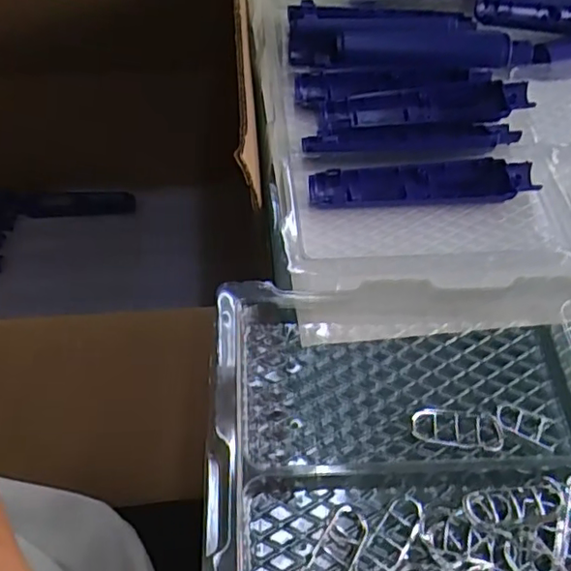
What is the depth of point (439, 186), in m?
0.441
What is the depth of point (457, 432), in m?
0.342
